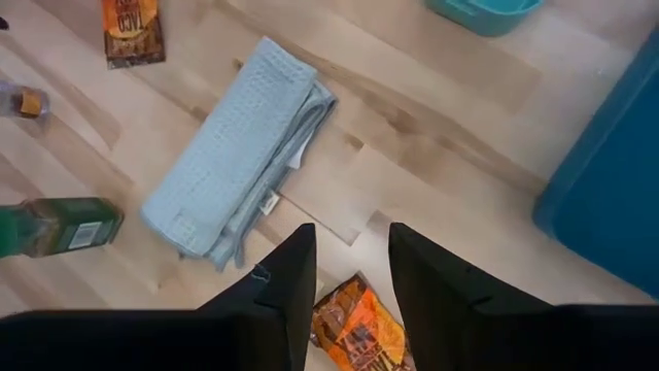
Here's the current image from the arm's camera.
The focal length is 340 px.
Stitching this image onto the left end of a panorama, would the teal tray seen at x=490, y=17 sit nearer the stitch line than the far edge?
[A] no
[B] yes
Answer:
B
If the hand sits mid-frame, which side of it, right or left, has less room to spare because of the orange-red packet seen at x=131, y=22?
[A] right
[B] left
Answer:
B
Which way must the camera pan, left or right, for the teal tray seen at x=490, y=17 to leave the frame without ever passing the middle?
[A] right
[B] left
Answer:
B
